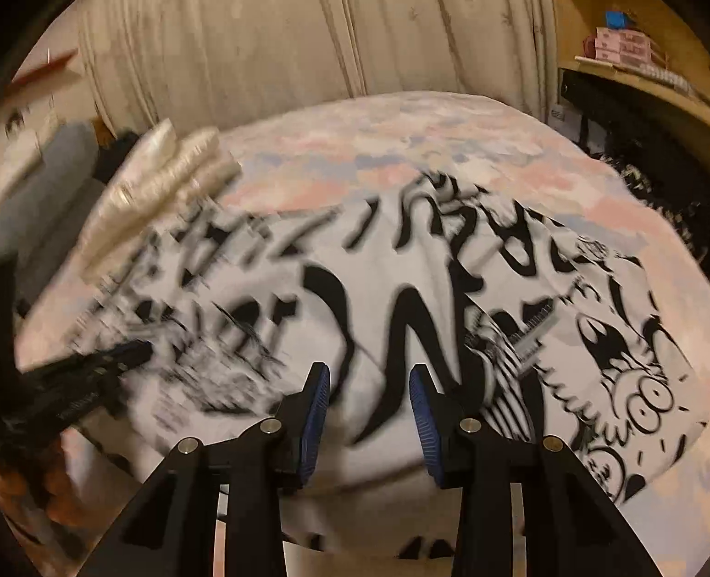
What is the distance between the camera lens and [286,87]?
107.3 centimetres

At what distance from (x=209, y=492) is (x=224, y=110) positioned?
5.168 feet

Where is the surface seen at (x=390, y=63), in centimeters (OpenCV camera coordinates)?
(15.0, -103.3, 98.4)

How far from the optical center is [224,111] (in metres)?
1.129

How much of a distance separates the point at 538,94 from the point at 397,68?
65.4cm

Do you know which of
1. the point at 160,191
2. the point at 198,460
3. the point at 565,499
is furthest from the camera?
the point at 160,191

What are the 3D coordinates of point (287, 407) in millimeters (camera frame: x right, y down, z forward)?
(-24, 41, 90)

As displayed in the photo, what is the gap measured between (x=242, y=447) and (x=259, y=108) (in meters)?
1.493

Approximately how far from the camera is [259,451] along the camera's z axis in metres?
0.066

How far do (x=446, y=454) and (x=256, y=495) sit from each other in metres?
0.052

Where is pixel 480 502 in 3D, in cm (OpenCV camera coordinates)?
(2.8, 4.9, 4.6)

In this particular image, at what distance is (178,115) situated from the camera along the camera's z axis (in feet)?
3.614

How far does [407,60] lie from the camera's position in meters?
0.964

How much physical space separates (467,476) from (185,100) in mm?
1720

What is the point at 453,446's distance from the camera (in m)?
0.070

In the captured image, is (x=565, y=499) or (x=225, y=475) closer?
(x=565, y=499)

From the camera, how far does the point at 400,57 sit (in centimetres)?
95.8

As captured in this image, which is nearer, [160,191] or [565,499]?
[565,499]

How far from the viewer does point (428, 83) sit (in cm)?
103.7

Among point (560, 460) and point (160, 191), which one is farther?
point (160, 191)

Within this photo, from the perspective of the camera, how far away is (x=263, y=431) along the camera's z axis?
0.075 m

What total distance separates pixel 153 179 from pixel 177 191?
0.187 ft

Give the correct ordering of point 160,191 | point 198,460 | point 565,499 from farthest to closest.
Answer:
point 160,191, point 198,460, point 565,499
